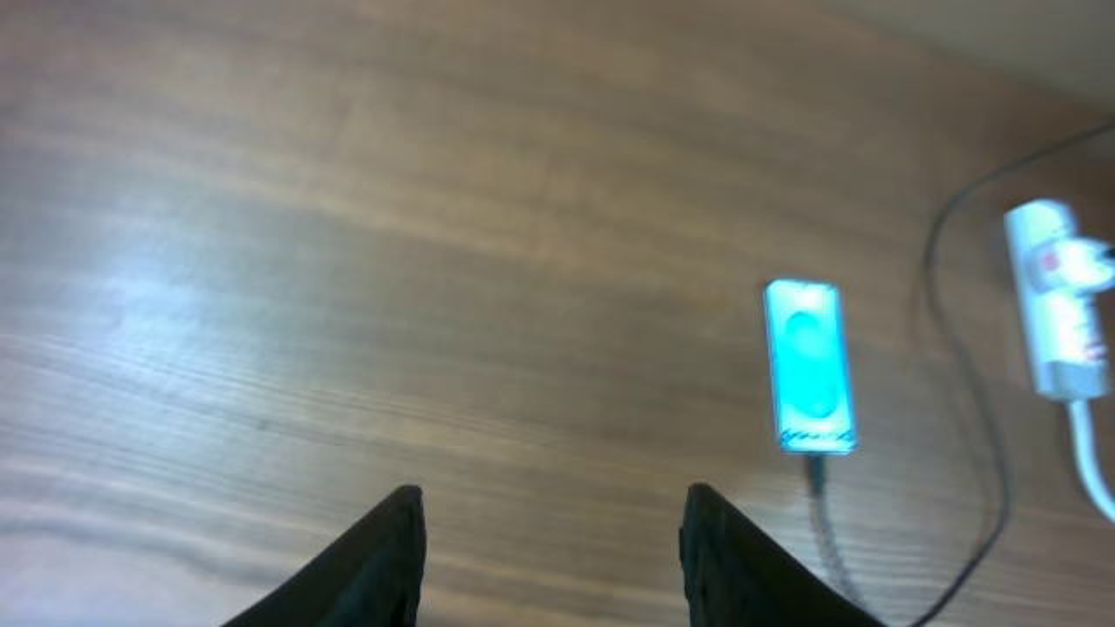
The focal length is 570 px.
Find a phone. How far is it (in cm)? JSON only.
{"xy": [810, 377], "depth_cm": 47.5}
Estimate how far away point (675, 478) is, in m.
0.423
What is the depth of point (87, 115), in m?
0.383
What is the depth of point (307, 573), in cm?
6.4
